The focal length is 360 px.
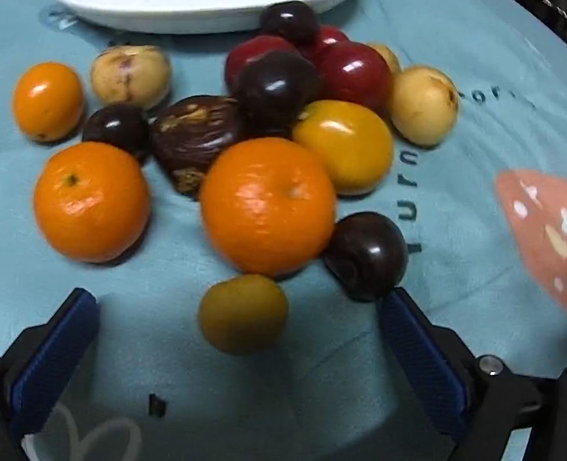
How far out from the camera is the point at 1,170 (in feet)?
0.433

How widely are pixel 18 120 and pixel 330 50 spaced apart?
0.496 ft

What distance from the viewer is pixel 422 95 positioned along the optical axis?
0.466 ft

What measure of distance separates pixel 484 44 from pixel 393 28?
7.3 centimetres

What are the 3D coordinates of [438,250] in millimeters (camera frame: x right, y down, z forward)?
(64, 9, 137)

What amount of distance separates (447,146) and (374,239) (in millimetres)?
85

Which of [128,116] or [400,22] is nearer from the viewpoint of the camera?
[128,116]

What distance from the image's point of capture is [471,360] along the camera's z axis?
0.250 ft

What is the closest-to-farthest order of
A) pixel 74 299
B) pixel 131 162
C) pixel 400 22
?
pixel 74 299 → pixel 131 162 → pixel 400 22

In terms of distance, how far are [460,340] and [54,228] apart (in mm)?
127

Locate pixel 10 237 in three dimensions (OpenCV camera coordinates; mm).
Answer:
(-115, 6, 119)

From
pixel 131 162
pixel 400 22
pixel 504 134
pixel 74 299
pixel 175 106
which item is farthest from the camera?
pixel 400 22

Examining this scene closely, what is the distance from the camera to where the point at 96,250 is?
0.107 meters

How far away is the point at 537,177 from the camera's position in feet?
0.537

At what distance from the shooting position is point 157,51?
0.145 meters

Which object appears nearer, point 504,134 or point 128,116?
point 128,116

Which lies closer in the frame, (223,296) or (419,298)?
(223,296)

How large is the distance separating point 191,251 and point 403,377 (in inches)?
3.55

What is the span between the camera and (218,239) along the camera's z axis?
4.24 inches

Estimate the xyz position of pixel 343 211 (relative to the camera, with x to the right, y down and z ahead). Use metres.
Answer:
(0.024, -0.007, 0.142)

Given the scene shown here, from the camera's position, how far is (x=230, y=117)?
0.131 m

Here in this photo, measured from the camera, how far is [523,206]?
14.7 cm
